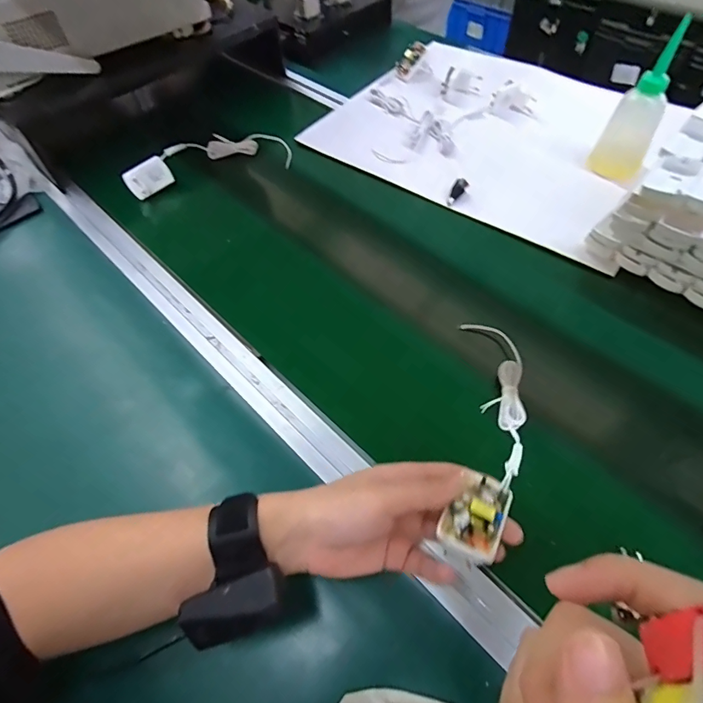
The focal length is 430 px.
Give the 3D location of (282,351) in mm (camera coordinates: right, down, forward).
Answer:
(-139, -1, 872)

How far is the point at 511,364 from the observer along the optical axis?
429 millimetres

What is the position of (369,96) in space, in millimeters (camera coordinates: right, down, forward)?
(31, -445, 750)

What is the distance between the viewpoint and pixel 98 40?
643 millimetres

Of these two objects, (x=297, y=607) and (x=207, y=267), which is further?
(x=207, y=267)

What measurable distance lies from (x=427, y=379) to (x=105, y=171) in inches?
29.95

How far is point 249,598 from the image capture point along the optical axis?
0.264m

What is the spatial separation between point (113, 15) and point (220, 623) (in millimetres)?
806

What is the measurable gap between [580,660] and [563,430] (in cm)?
40.0

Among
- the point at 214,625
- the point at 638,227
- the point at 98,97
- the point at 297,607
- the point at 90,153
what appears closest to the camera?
the point at 214,625

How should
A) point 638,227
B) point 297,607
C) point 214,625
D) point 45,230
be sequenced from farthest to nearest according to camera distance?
point 45,230 > point 638,227 > point 297,607 > point 214,625

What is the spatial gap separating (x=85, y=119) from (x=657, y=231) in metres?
0.828

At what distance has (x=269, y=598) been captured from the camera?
0.263 metres

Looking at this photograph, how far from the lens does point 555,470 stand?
47.9cm

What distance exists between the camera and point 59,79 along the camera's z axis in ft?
2.102

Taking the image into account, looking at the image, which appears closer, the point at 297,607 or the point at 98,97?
the point at 297,607

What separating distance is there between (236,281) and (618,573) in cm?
72.0

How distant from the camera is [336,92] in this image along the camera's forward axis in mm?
962

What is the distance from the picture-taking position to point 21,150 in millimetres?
675

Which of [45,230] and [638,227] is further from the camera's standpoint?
[45,230]

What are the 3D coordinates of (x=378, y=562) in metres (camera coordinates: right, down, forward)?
(0.020, 0.156, 0.318)

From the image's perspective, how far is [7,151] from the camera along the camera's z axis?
67.4 cm

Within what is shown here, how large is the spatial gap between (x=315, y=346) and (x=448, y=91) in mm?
520
